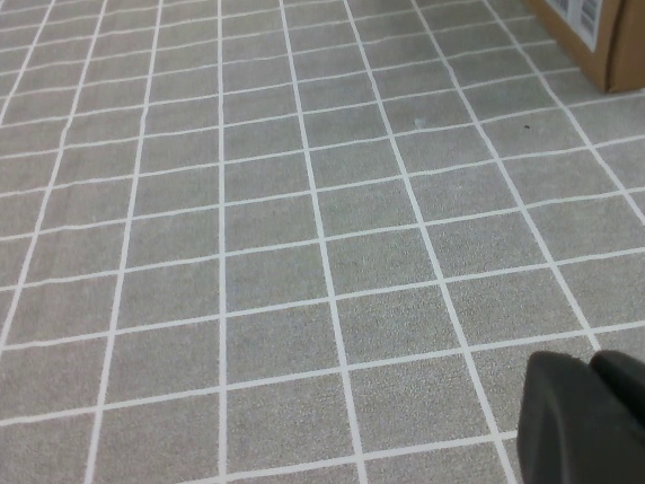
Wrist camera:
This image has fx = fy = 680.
How far back from the lens is the surface at (x=495, y=232), in mm?
314 millimeters
How far would I have to move to get from the surface at (x=522, y=357) to the shoe box @ (x=612, y=24) in a straight line, in mm?
198 millimeters
The surface at (x=102, y=246) nearer to the lens than the surface at (x=579, y=16)? (Y/N)
Y
Checking: how far is the surface at (x=383, y=447) from the surface at (x=230, y=173), in mm?
189 millimeters
For this image, determine the depth of the shoe box @ (x=612, y=24). I need it in mm.
359 millimeters
Nearer to camera: the surface at (x=230, y=173), or the surface at (x=473, y=380)?
the surface at (x=473, y=380)
